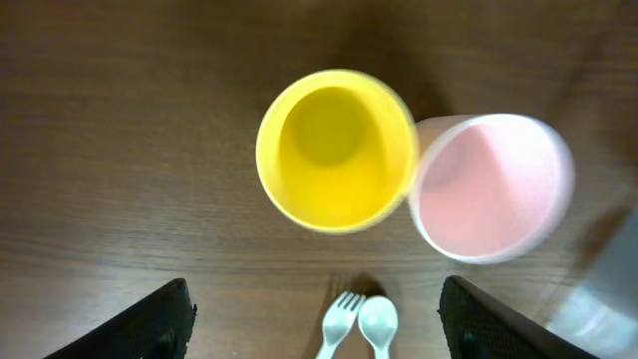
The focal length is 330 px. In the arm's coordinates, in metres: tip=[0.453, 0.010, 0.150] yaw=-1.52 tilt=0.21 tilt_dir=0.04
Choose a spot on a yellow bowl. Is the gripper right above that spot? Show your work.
Yellow bowl: at (337, 145)
Going straight down, the gripper lands at: (319, 203)
Error right in the image ~ 0.012 m
Error up in the image ~ 0.023 m
Image right, in the arm's axes = (cos(yaw), sin(yaw)) = (cos(-1.52), sin(-1.52)) = (0.051, -0.999)
Image up, in the arm's axes = (-sin(yaw), cos(yaw)) = (0.999, 0.051)
Move = error right * image right + error up * image up = 0.012 * (0.051, -0.999) + 0.023 * (0.999, 0.051) = (0.024, -0.011) m
Goal = tip + move = (0.453, 0.010) + (0.024, -0.011) = (0.477, -0.001) m
Distance to move = sqrt(0.024**2 + (-0.011)**2) = 0.026 m
Lined up (within 0.02 m)? 0.026 >= 0.02, so no
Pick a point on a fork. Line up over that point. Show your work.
Fork: at (340, 317)
Going straight down, the gripper lands at: (319, 203)
Error right in the image ~ 0.019 m
Error up in the image ~ -0.124 m
Image right, in the arm's axes = (cos(yaw), sin(yaw)) = (cos(-1.52), sin(-1.52)) = (0.051, -0.999)
Image up, in the arm's axes = (-sin(yaw), cos(yaw)) = (0.999, 0.051)
Move = error right * image right + error up * image up = 0.019 * (0.051, -0.999) + (-0.124) * (0.999, 0.051) = (-0.123, -0.025) m
Goal = tip + move = (0.453, 0.010) + (-0.123, -0.025) = (0.330, -0.015) m
Distance to move = sqrt((-0.123)**2 + (-0.025)**2) = 0.126 m
Already lined up (within 0.02 m)? 0.126 >= 0.02, so no
